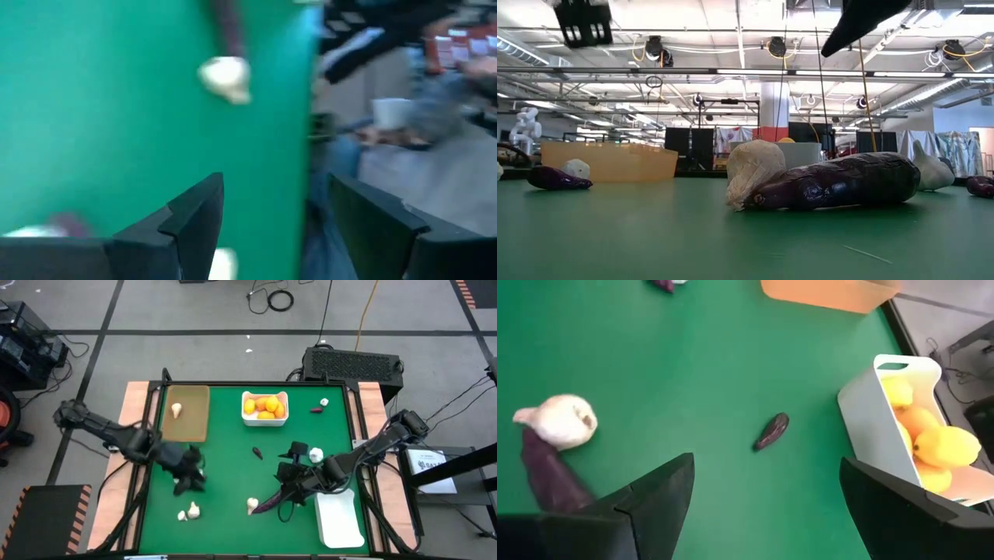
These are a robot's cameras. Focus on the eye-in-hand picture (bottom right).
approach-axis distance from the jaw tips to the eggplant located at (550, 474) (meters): 0.07
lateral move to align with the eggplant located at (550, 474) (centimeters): left: 17
